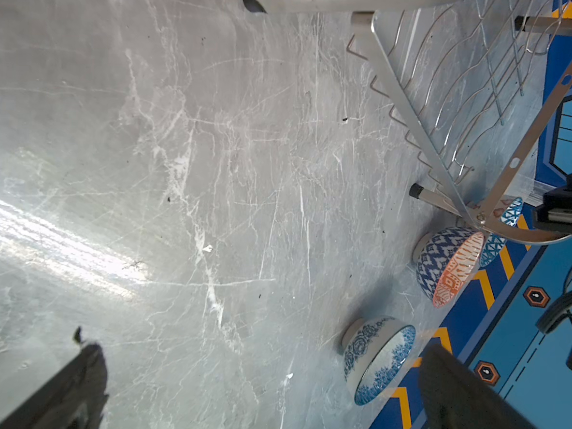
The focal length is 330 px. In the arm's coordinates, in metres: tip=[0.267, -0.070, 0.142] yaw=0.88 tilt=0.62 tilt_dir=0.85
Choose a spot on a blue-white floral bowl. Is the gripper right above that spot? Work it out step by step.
Blue-white floral bowl: pixel (378, 341)
Going straight down, the gripper lands at: (129, 179)
Error right in the picture ≈ 0.234 m
Error up in the picture ≈ -0.261 m
Picture right, in the arm's axes = (cos(yaw), sin(yaw)) = (cos(0.88), sin(0.88)) = (0.637, 0.771)
Picture up, in the arm's axes = (-sin(yaw), cos(yaw)) = (-0.771, 0.637)
Move = error right × picture right + error up × picture up = 0.234 × (0.637, 0.771) + (-0.261) × (-0.771, 0.637) = (0.350, 0.014) m
Goal = tip + move = (0.267, -0.070) + (0.350, 0.014) = (0.617, -0.056) m
Length of the move = √(0.350² + 0.014²) = 0.350 m
Lined up (within 0.02 m)? 0.350 ≥ 0.02, so no
